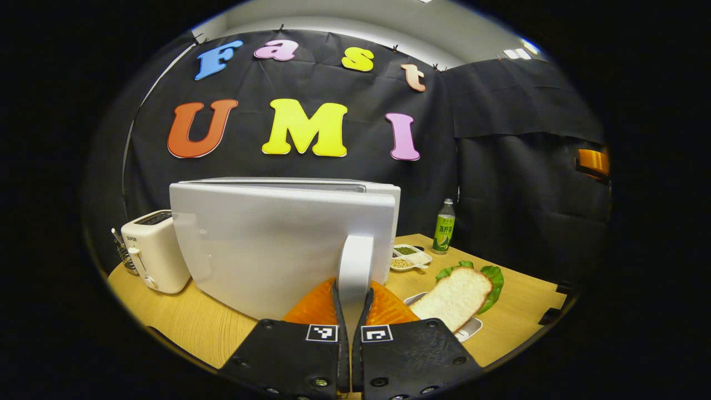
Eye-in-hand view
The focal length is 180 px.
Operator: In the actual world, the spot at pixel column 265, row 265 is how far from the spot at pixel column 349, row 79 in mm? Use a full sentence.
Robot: The spot at pixel column 265, row 265 and the spot at pixel column 349, row 79 are 948 mm apart.
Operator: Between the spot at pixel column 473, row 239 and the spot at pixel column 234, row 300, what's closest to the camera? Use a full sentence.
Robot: In the comparison between the spot at pixel column 473, row 239 and the spot at pixel column 234, row 300, the closer to the camera is the spot at pixel column 234, row 300.
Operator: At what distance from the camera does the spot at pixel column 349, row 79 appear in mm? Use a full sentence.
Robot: From the lens, the spot at pixel column 349, row 79 is about 687 mm away.
